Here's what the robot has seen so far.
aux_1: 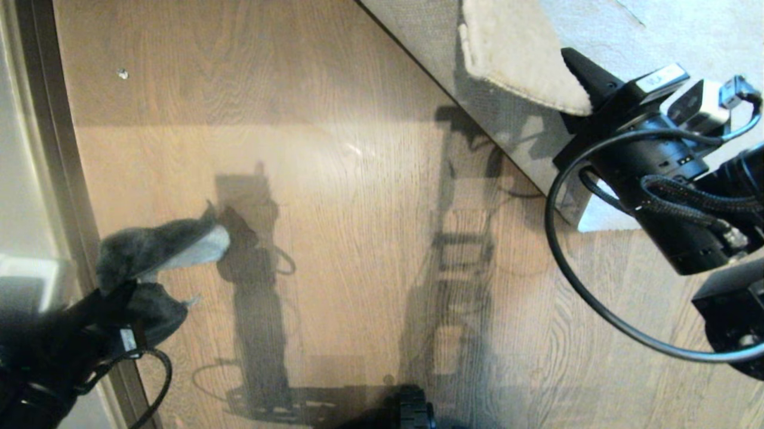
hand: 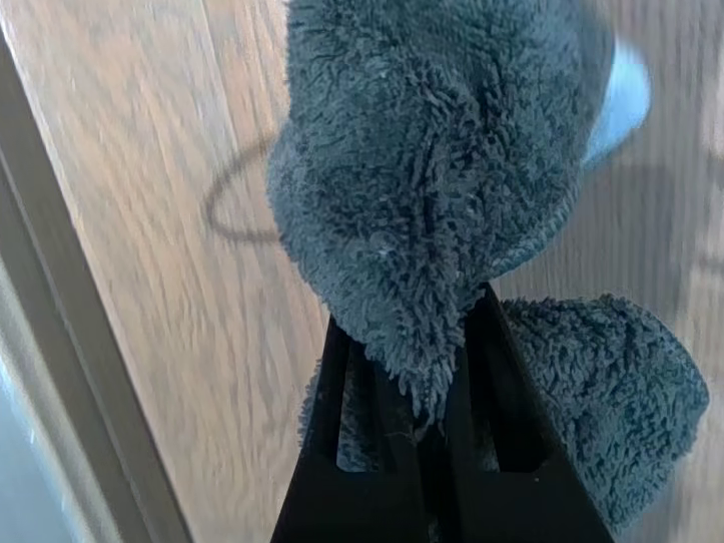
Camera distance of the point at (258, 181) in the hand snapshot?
The depth is 35.9cm.
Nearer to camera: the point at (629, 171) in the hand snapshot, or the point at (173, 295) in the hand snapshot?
Going with the point at (629, 171) in the hand snapshot.
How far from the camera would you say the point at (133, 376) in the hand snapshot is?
Approximately 45.1cm.
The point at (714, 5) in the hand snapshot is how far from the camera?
Depth: 25.6cm.
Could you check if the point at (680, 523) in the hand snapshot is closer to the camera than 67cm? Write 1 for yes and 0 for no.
1
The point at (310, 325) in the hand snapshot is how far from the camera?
Somewhere near 39.8cm.
